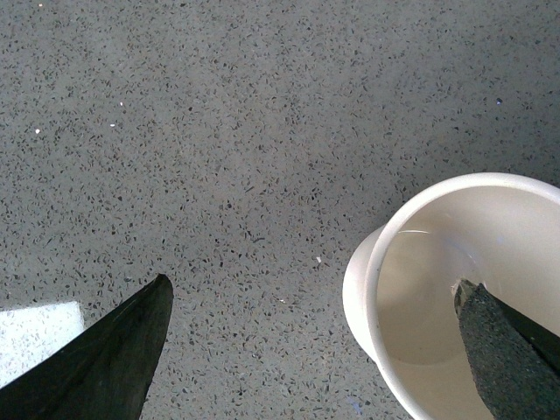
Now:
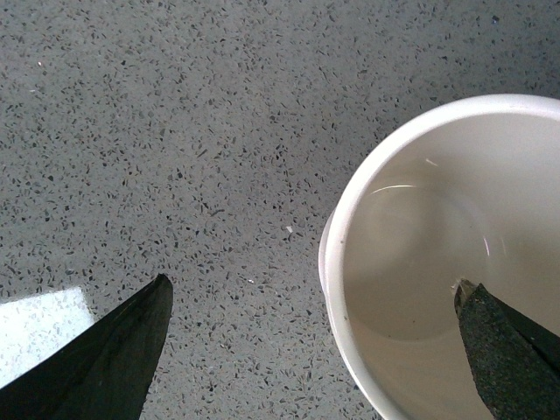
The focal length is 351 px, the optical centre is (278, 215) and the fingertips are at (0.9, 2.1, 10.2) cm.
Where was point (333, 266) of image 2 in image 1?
[370, 288]
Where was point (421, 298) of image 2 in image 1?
[428, 329]
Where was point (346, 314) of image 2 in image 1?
[378, 324]
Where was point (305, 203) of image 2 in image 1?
[334, 238]
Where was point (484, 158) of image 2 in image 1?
[485, 217]
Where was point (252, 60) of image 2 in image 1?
[297, 116]
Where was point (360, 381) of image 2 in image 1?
[392, 382]
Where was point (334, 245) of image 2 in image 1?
[372, 271]
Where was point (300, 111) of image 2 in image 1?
[334, 161]
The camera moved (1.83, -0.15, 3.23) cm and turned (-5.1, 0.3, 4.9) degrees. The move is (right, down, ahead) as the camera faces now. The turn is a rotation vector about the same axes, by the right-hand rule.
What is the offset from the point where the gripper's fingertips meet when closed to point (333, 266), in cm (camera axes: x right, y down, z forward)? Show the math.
Same point in image 1: (370, 288)
Lens distortion: small
With the camera's turn undone = (370, 288) rotated by (5.1, -0.3, -4.9) degrees = (371, 248)
Disparity in x = 371 - 333 = 38 px
Pixels from centre = 371 - 278 = 93 px
Depth = (focal length * move right - pixels from centre * move ahead) / disparity = (351 * 1.83 - 93 * 3.23) / 38 = (642.33 - 300.39) / 38 = 341.94 / 38 = 9.0 cm
Right of the camera = (x - centre x) * depth / focal length = (333 - 278) * 9.0 / 351 = 1.4 cm
Down from the camera = (y - centre y) * depth / focal length = (266 - 215) * 9.0 / 351 = 1.3 cm
From the fingertips = (right, down, depth) - fingertips = (1.4, 1.3, 9.0) - (0.9, 2.1, 10.2) = (0.5, -0.8, -1.2) cm
Is that point where the fingertips would close? maybe
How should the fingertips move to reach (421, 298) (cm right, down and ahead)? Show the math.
Same point in image 1: (428, 329)
Lens distortion: small
With the camera's turn undone = (428, 329) rotated by (5.1, -0.3, -4.9) degrees = (430, 282)
Disparity in y = 282 - 298 = -16 px
Pixels from centre = 282 - 215 = 67 px
Depth = (focal length * move down - pixels from centre * move ahead) / disparity = (351 * (-0.15) - 67 * 3.23) / (-16) = (-52.65 - 216.41) / (-16) = -269.06 / (-16) = 16.8 cm
Right of the camera = (x - centre x) * depth / focal length = (421 - 278) * 16.8 / 351 = 6.8 cm
Down from the camera = (y - centre y) * depth / focal length = (298 - 215) * 16.8 / 351 = 4.0 cm
From the fingertips = (right, down, depth) - fingertips = (6.8, 4.0, 16.8) - (0.9, 2.1, 10.2) = (5.9, 1.9, 6.6) cm
Is that point where the fingertips would close? no
